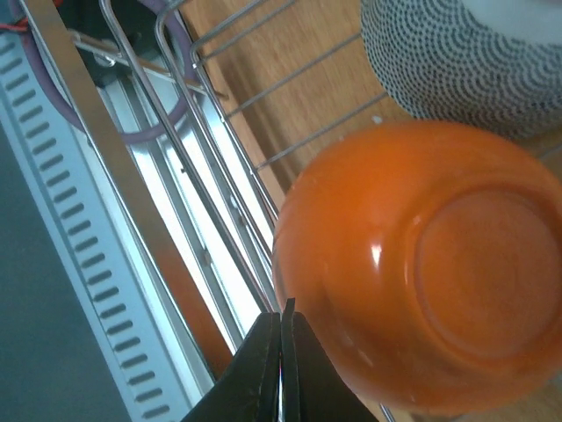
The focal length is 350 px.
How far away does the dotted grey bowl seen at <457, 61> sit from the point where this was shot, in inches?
5in
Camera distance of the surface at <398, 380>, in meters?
0.10m
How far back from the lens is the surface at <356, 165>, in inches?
4in
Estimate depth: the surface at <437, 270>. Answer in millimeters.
92mm
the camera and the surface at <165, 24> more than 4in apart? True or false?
True
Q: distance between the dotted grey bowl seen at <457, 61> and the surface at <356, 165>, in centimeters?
6cm
